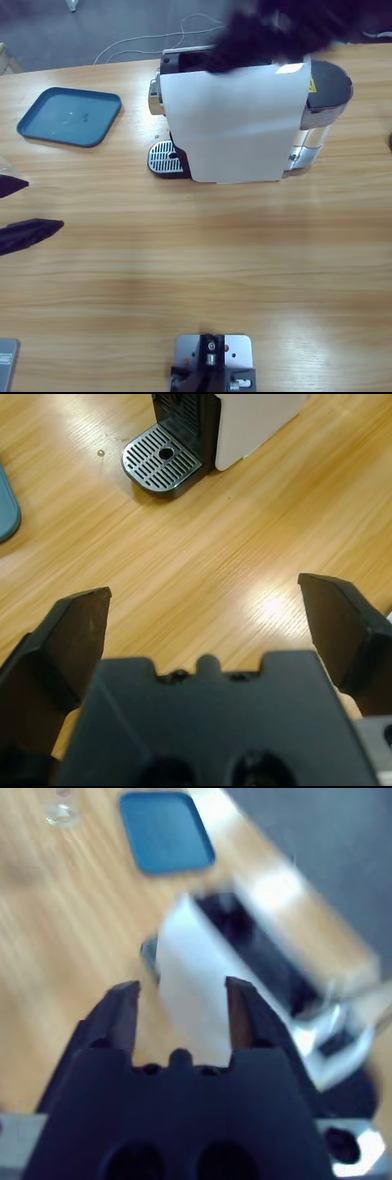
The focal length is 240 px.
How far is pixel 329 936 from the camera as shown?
523 millimetres

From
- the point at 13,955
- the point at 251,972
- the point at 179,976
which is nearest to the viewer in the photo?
the point at 251,972

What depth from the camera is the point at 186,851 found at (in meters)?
0.521

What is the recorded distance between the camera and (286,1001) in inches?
7.55

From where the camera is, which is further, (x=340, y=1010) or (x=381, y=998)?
(x=381, y=998)

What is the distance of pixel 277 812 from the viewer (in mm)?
1889

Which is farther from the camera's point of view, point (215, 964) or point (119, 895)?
point (119, 895)

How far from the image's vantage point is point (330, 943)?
517mm

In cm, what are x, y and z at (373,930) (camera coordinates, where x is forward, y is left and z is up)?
(164.5, -114.4, 34.4)

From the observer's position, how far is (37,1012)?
1.152ft

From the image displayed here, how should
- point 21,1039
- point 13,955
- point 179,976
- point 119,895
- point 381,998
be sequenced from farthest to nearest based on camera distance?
point 381,998 > point 119,895 > point 13,955 > point 21,1039 > point 179,976

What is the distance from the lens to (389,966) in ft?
5.122

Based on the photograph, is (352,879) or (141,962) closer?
(141,962)

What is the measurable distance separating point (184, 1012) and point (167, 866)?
33.8 centimetres

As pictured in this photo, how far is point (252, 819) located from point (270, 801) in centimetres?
29.3

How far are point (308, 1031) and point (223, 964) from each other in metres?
0.083

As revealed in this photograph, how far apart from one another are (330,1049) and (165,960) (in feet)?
0.558

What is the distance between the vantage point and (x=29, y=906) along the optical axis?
0.406m

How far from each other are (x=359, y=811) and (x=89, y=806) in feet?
8.306

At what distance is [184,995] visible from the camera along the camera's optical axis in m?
0.267

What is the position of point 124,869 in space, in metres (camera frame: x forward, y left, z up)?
(0.474, 0.139, 0.223)

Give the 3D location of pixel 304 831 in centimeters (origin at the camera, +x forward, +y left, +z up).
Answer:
(187.3, -79.8, 111.8)

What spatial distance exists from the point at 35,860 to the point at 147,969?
0.971 ft
